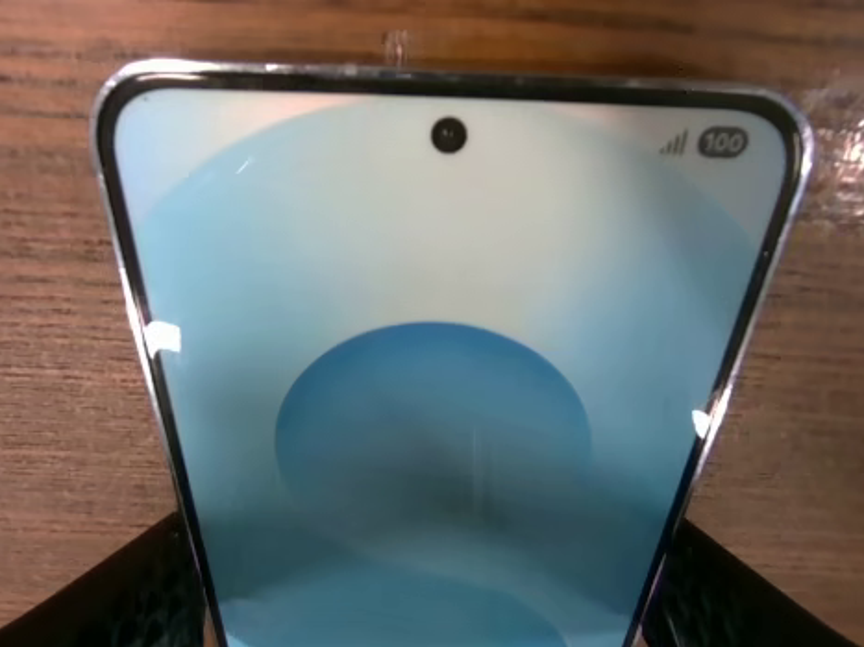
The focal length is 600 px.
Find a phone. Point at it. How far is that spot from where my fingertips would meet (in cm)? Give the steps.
Where the fingertips would meet: at (420, 546), depth ≈ 9.5 cm
Phone: at (448, 257), depth ≈ 6.3 cm
Forward = object depth − fingertip depth = 6.3 − 9.5 = -3.2 cm
Right of the fingertips ≈ 0.3 cm
Down from the fingertips ≈ -4.2 cm
Straight-line distance = √(forward² + right² + down²) = √((-3.2)² + 0.3² + (-4.2)²) = 5.3 cm
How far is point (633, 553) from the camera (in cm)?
8.5
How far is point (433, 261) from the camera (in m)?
0.063
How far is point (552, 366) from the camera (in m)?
0.069
